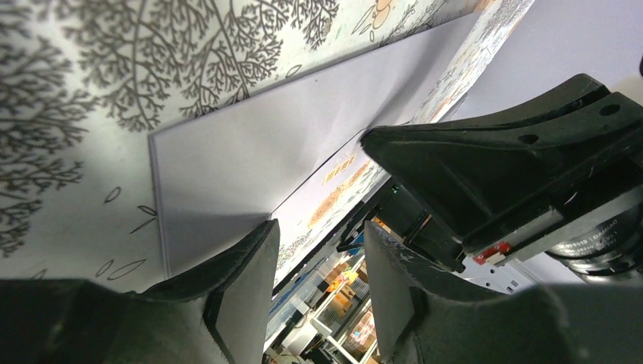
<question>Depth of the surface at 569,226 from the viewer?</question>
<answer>15.8 centimetres.</answer>
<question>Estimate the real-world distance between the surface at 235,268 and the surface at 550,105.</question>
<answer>17.6 centimetres.</answer>
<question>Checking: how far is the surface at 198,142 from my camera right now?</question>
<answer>7.2 centimetres.</answer>
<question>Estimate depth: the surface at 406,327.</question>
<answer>6.5 centimetres.</answer>
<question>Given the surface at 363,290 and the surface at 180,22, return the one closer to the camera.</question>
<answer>The surface at 180,22.</answer>
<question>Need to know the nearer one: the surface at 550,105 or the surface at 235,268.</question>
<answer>The surface at 235,268.</answer>
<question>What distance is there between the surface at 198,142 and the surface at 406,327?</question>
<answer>5.9 centimetres.</answer>
